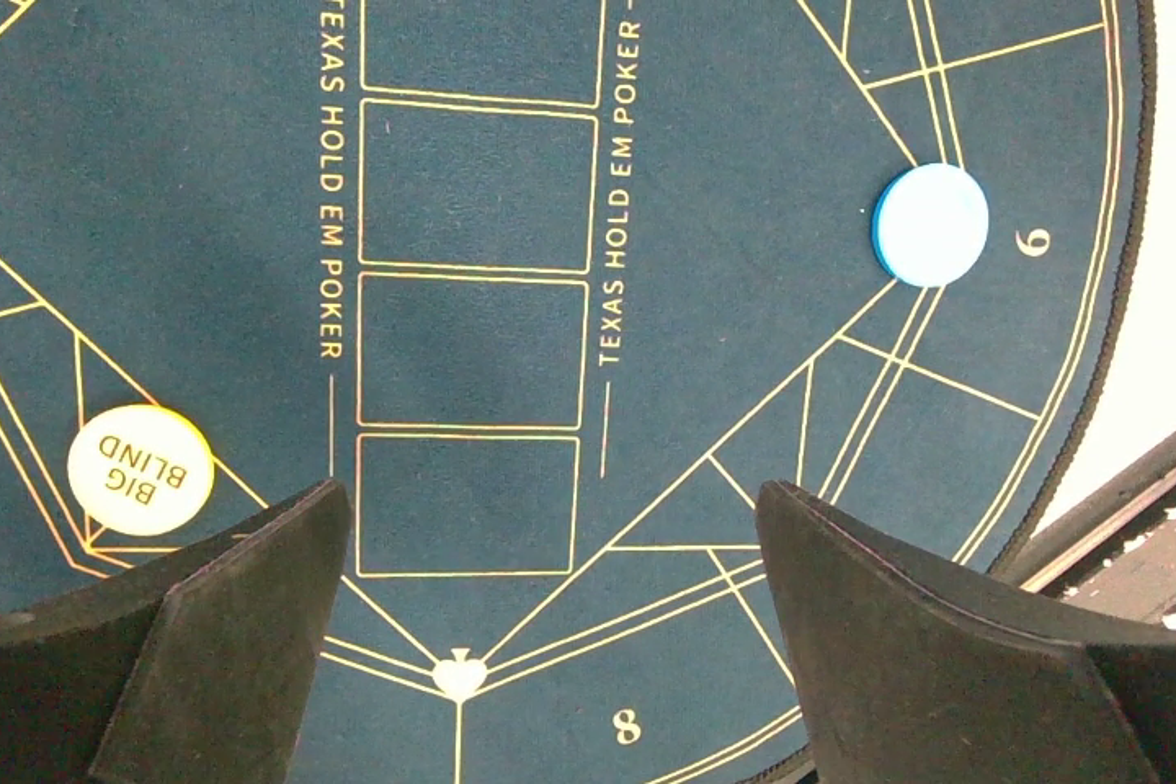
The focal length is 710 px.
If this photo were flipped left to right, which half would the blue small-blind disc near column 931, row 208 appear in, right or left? left
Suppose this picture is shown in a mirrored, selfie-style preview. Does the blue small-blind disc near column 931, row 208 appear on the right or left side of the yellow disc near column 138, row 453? left
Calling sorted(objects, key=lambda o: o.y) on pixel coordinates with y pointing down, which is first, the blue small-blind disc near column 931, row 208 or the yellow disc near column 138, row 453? the blue small-blind disc
